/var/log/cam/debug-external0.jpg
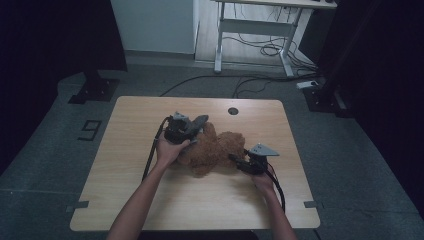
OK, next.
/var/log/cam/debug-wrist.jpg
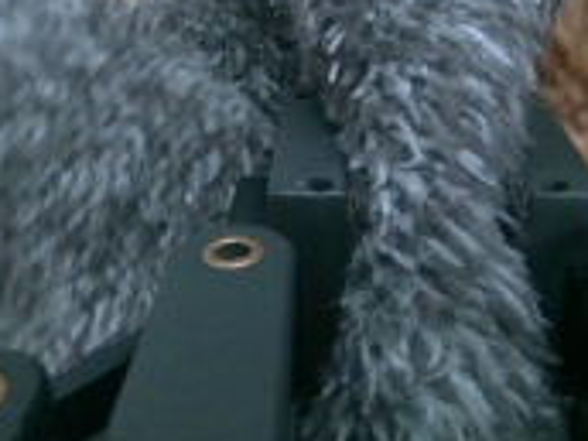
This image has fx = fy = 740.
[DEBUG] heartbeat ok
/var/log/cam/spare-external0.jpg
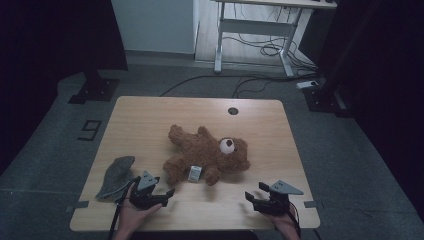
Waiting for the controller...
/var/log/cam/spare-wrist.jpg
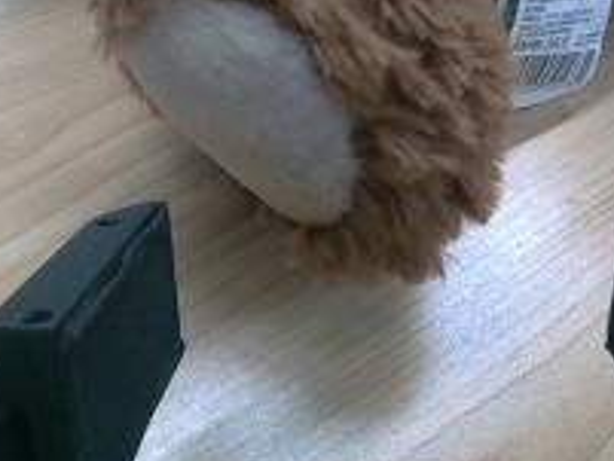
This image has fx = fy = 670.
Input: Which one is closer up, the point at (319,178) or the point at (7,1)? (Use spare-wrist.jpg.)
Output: the point at (319,178)
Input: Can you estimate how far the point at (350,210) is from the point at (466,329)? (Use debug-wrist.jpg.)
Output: about 19 millimetres
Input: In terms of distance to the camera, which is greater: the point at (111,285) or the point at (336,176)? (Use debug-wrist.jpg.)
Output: the point at (111,285)
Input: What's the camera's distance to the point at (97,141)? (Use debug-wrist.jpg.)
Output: about 124 millimetres
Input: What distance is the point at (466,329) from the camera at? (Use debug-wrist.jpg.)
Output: about 76 millimetres
